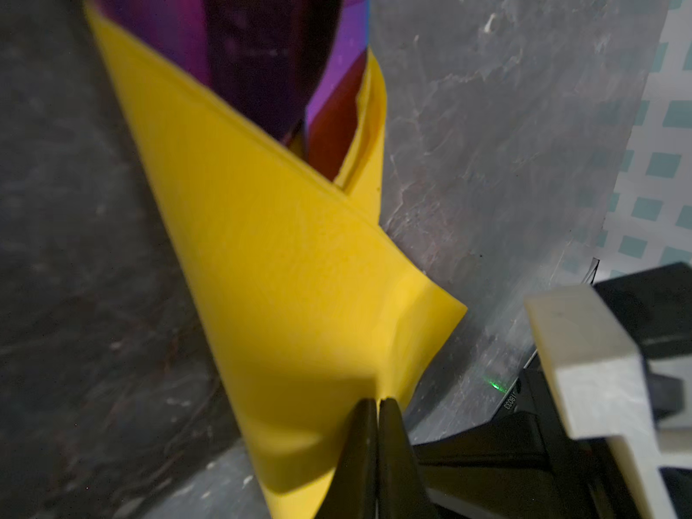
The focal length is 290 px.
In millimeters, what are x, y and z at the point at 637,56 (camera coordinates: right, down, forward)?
(279, -182, 243)

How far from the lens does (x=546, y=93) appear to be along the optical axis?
0.486 feet

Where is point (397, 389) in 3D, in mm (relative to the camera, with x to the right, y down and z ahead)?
(23, 52, 125)

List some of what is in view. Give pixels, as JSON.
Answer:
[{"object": "napkin", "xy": [298, 278]}]

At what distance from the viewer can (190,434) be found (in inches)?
3.21

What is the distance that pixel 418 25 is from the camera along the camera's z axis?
0.272ft

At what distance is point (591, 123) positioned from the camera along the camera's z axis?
21.5cm

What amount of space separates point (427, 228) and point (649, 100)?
0.462 metres

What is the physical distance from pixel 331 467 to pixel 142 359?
0.064m

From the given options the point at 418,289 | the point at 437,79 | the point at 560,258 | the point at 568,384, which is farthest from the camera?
the point at 560,258

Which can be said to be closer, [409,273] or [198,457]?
[198,457]

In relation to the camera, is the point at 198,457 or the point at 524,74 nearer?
the point at 198,457

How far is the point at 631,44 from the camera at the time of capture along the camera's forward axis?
0.220 metres

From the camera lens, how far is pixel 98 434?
0.068 meters

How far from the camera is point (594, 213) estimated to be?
32.4cm

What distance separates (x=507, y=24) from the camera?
108 mm

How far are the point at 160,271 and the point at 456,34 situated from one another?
0.360ft

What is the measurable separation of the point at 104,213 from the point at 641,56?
1.415 feet
